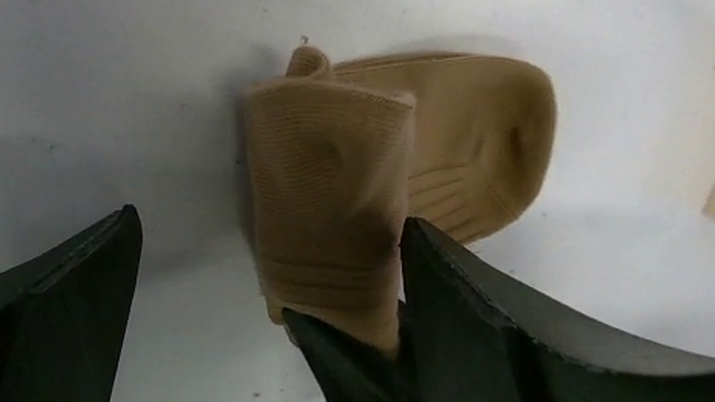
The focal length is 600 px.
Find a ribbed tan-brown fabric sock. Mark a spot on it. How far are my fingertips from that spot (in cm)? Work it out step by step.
Where the fingertips would meet: at (269, 227), depth: about 14.9 cm
Ribbed tan-brown fabric sock: at (329, 143), depth: about 14.7 cm
Forward = object depth - fingertip depth = 14.7 - 14.9 = -0.2 cm
Right of the fingertips: about 1.5 cm
Down from the fingertips: about -2.1 cm
Distance = sqrt(forward^2 + right^2 + down^2) = sqrt((-0.2)^2 + 1.5^2 + (-2.1)^2) = 2.6 cm
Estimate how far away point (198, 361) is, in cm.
19.3
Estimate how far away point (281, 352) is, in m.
0.215
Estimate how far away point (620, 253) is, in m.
0.360
